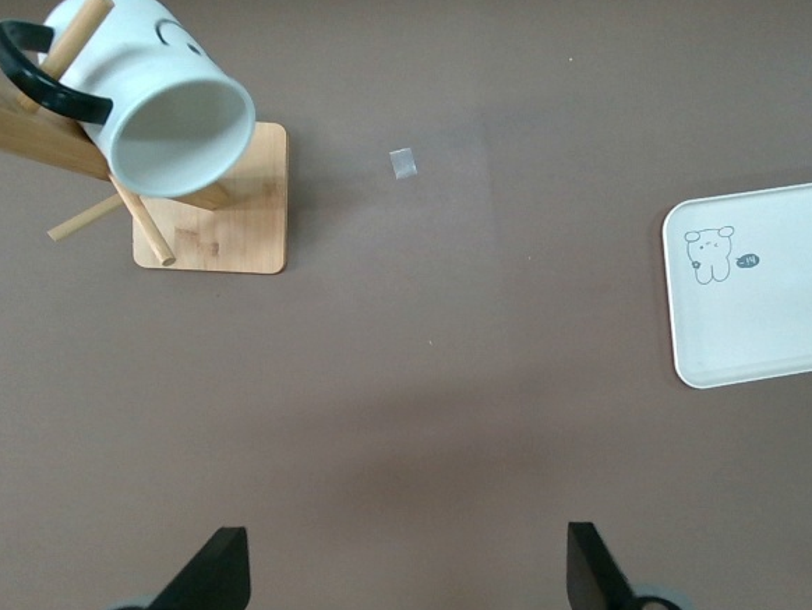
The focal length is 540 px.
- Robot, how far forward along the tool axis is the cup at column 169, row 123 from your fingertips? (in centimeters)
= 15.0
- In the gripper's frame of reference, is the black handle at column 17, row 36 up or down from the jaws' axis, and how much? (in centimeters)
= up by 19.6
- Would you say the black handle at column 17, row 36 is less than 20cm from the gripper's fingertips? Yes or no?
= no
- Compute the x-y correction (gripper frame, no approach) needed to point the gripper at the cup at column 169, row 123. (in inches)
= left by 5.7 / up by 6.5
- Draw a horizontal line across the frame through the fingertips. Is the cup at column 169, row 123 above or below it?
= above
